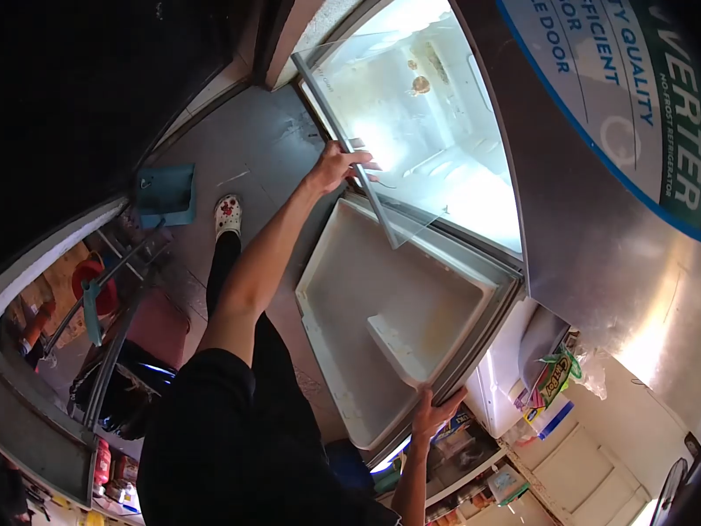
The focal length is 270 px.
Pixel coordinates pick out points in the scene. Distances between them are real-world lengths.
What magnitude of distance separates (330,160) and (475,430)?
75.36 inches

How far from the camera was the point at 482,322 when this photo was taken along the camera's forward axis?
0.42m

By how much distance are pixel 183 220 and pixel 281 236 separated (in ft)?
2.26

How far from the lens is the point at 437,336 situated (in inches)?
21.70

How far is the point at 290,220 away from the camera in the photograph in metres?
0.41

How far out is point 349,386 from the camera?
2.284ft

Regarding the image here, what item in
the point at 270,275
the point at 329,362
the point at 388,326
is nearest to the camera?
the point at 270,275

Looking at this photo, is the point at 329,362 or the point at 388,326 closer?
the point at 388,326

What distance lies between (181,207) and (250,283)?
2.348 feet

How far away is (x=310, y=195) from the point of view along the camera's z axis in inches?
17.56

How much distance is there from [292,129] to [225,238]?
0.50 m

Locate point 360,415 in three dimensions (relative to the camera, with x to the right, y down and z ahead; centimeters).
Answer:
(2.9, 39.4, 61.7)

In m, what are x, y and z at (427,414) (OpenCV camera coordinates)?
(0.143, 0.274, 0.420)

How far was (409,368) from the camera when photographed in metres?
0.50

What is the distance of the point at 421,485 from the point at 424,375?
22.7cm

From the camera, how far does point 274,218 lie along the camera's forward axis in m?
0.41

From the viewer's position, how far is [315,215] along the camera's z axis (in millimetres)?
1176

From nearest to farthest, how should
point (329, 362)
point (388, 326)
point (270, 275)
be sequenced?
1. point (270, 275)
2. point (388, 326)
3. point (329, 362)

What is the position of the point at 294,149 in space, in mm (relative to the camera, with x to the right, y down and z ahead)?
(-215, -443, 963)

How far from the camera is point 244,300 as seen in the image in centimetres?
34.6

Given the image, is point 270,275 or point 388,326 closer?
point 270,275

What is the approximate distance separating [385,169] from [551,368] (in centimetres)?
84.8
